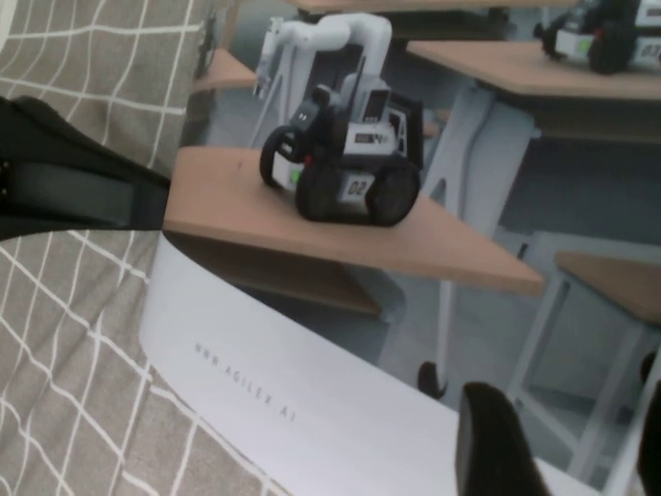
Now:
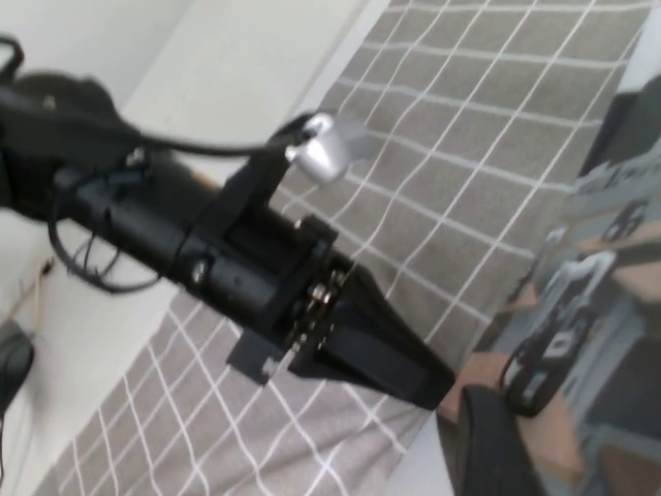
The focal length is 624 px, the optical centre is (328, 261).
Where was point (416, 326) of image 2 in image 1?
[137, 154]
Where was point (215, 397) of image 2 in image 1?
[0, 324]
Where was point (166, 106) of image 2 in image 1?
out of view
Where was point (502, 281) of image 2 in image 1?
[196, 65]
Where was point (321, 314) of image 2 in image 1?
out of view
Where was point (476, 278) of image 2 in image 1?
[176, 75]
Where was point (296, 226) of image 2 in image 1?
moved
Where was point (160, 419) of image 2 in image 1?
out of view
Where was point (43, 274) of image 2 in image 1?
out of view
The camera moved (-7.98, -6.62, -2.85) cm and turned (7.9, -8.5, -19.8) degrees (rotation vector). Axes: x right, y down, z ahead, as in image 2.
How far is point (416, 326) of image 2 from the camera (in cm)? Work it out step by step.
In image 1: (137, 154)
Lens distortion: small
Without the rotation = (137, 154) rotated by (-7.9, 8.5, 19.8) degrees = (266, 201)
Disparity in x = 266 - 416 = -150 px
Pixels from centre = 266 - 328 = -62 px
Depth = (focal length * move right - pixels from centre * move ahead) / disparity = (624 * (-7.98) - (-62) * (-2.85)) / (-150) = (-4979.52 - 176.7) / (-150) = -5156.22 / (-150) = 34.4 cm
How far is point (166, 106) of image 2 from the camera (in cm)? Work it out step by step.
In image 1: out of view, so can't triangulate
Estimated depth ~ 92.2 cm
